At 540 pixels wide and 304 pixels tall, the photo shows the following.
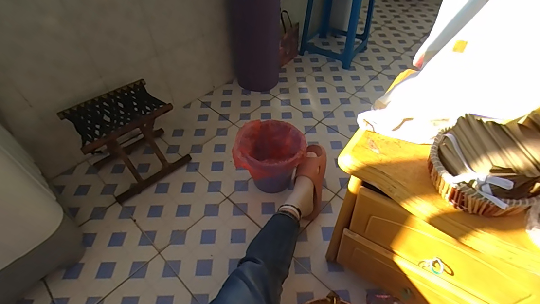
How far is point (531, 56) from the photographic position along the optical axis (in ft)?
1.499

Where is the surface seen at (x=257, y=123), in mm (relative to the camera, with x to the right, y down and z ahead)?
(-49, -112, 1084)

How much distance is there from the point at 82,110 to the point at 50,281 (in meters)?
0.585

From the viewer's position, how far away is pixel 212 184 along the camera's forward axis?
3.728 feet

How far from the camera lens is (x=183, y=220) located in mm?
1026

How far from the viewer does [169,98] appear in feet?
4.611

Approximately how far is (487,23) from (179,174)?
1.091 meters

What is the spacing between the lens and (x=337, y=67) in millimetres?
1765

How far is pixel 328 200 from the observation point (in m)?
1.086

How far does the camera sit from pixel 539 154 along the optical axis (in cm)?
38.6

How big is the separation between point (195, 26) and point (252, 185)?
0.854 m

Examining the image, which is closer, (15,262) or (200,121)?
(15,262)

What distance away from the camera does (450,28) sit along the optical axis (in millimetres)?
521

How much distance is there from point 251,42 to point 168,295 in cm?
122.2

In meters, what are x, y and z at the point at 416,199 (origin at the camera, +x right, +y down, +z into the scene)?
(0.257, 0.083, 0.482)

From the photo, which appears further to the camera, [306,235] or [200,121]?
[200,121]

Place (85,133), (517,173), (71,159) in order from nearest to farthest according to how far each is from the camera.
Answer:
1. (517,173)
2. (85,133)
3. (71,159)

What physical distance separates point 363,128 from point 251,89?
1088 mm

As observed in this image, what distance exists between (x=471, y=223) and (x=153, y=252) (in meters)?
0.913

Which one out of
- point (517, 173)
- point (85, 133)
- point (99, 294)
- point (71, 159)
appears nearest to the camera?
point (517, 173)

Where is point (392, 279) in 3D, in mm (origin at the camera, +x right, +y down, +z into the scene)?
(316, 330, 710)

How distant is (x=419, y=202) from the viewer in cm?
47.9

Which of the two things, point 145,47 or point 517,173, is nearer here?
point 517,173
